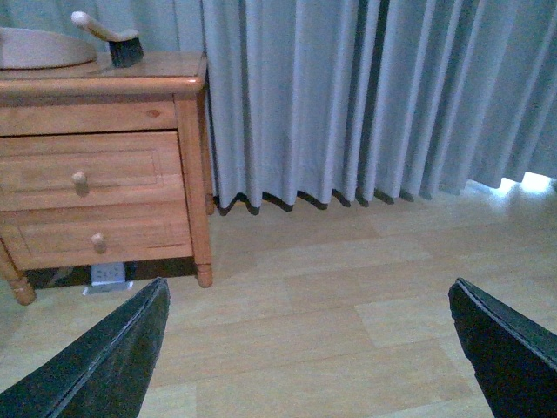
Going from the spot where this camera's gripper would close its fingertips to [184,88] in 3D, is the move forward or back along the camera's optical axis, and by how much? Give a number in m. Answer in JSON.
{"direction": "forward", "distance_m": 0.528}

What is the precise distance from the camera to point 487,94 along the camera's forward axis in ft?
3.177

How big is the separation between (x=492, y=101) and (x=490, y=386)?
3.843 ft

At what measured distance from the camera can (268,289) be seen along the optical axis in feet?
3.003

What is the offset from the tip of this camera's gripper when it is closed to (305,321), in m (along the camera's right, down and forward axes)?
(0.055, 0.237, 0.726)

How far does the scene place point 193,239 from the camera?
2.576ft

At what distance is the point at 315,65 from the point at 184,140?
46.4 centimetres

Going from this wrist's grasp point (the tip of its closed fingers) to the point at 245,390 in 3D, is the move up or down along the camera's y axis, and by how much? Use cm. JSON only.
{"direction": "down", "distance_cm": 32.3}

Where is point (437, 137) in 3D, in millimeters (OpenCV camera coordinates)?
(486, -232, 1055)

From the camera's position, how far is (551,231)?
115.3 centimetres

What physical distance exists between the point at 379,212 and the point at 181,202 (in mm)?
755

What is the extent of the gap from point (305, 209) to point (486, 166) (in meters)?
0.608

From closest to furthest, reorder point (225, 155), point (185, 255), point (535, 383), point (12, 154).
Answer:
point (535, 383) → point (12, 154) → point (185, 255) → point (225, 155)

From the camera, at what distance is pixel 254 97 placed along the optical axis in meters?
0.912

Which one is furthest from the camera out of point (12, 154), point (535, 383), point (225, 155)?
point (225, 155)

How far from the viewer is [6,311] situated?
80.6cm

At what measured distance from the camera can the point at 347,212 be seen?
123.3 centimetres

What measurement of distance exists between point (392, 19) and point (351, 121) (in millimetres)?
273

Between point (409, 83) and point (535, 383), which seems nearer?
point (535, 383)

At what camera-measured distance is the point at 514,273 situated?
38.59 inches

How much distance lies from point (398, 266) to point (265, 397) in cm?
54.4

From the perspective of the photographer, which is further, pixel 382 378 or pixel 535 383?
pixel 382 378

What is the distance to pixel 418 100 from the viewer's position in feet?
3.283

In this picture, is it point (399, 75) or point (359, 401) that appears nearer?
point (359, 401)

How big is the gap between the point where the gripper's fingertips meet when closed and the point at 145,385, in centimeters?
4.8

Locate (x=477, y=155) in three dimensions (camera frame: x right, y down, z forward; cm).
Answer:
(64.9, -18.8, 112.4)

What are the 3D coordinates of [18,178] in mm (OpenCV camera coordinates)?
(-502, -66, 662)
